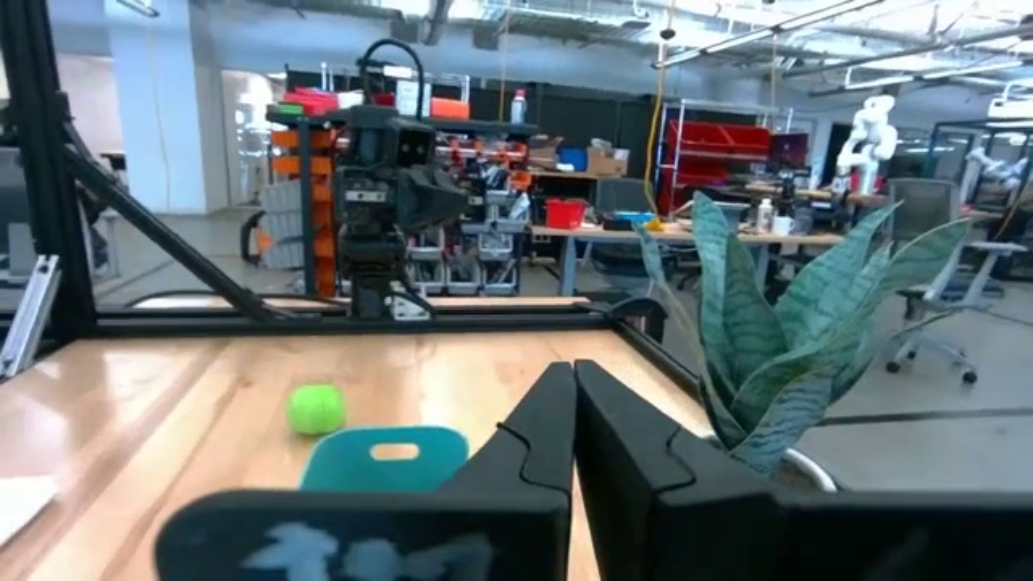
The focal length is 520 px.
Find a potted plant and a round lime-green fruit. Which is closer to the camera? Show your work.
Potted plant: at (791, 333), depth ≈ 31.4 cm
Round lime-green fruit: at (317, 410), depth ≈ 46.2 cm
Compare the depths: 31.4 < 46.2
Closer: potted plant
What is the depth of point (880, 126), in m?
2.94
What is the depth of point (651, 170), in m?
3.84
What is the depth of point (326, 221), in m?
2.56
